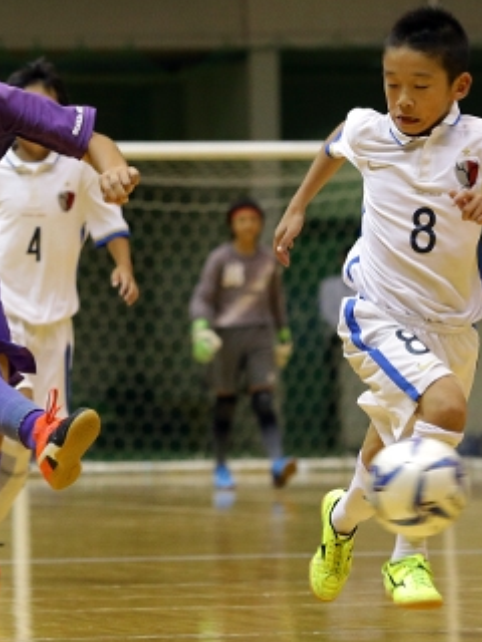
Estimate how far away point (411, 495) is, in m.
9.914
